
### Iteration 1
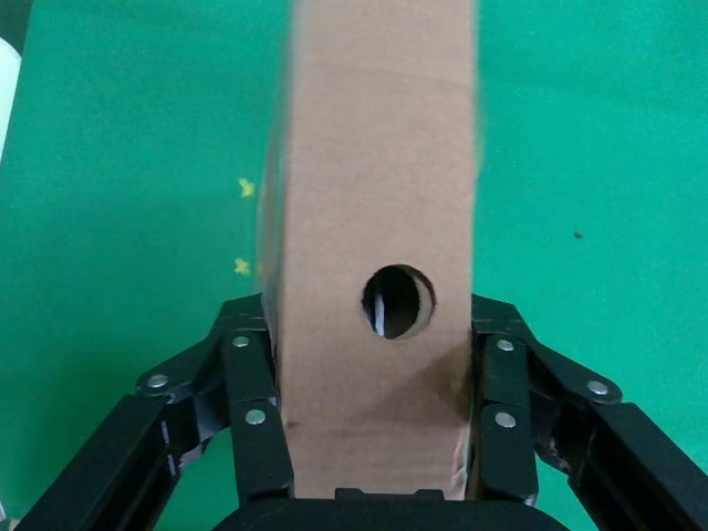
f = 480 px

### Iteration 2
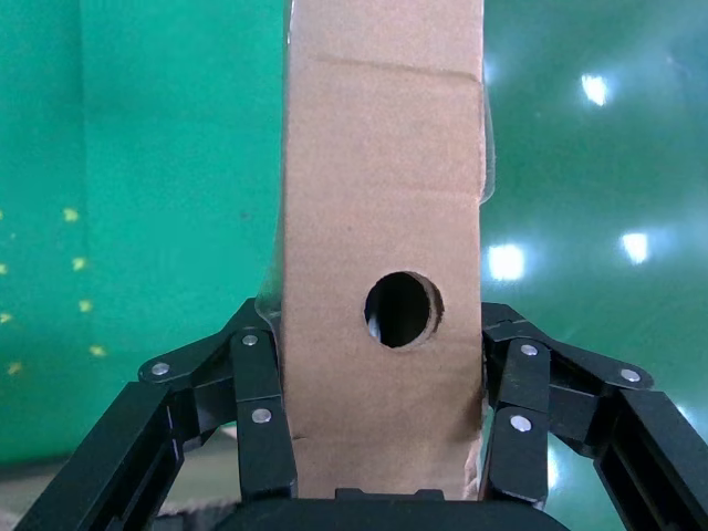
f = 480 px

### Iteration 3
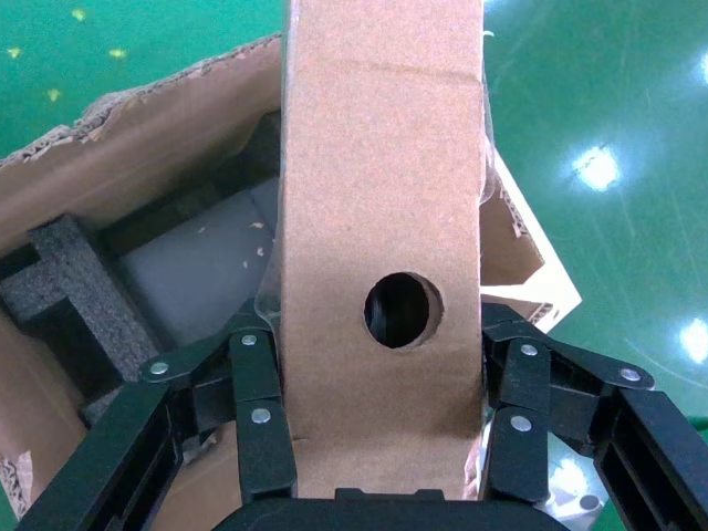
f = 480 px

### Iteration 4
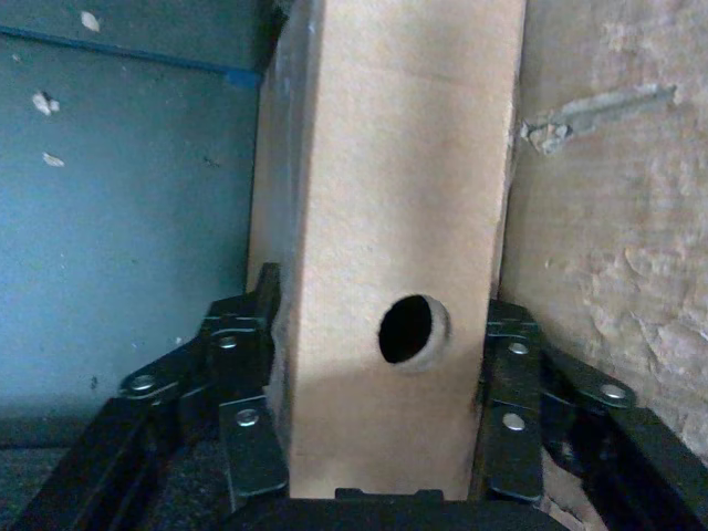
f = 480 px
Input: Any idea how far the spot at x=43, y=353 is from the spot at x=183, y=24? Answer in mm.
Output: 178
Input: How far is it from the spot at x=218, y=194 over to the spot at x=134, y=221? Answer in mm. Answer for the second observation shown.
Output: 102
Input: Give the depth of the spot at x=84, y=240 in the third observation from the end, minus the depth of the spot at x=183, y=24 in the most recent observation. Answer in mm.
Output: 283
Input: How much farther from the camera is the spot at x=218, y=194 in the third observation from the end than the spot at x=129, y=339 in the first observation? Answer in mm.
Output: 269
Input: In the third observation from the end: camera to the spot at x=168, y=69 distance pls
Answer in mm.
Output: 594
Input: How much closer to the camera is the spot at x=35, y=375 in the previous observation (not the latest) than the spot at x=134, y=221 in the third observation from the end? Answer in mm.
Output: 118
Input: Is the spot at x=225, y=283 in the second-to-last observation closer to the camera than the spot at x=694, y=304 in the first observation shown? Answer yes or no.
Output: No.
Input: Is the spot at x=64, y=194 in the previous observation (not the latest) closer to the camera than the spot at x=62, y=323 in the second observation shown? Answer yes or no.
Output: Yes.
